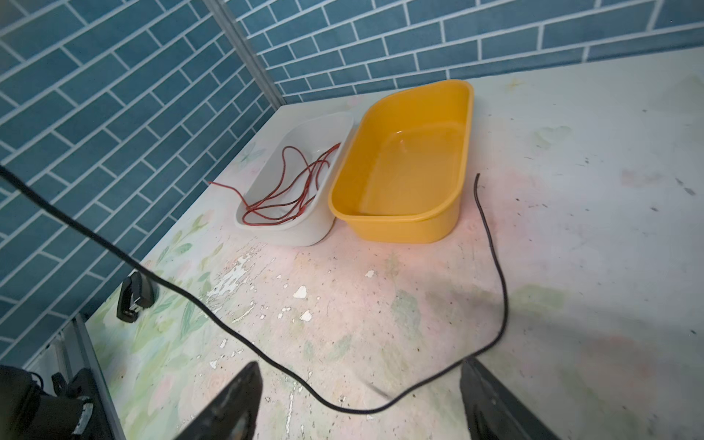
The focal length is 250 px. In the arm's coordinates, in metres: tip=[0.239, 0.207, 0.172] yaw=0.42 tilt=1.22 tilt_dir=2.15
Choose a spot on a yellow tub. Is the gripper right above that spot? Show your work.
Yellow tub: at (394, 194)
Spot straight below the gripper: (430, 421)
Gap right in the picture ≈ 0.001 m
Gap up in the picture ≈ 0.254 m
Picture right, in the arm's axes = (cos(yaw), sin(yaw)) = (cos(0.42), sin(0.42)) = (0.913, 0.408)
Picture up, in the arm's axes = (-sin(yaw), cos(yaw)) = (-0.408, 0.913)
Move = gap right × picture right + gap up × picture up = 0.001 × (0.913, 0.408) + 0.254 × (-0.408, 0.913) = (-0.103, 0.232) m
Goal = tip + move = (0.239, 0.207) + (-0.103, 0.232) = (0.136, 0.439) m
Distance to move = √((-0.103)² + 0.232²) = 0.254 m
Lined up (within 0.02 m)? 0.254 ≥ 0.02, so no
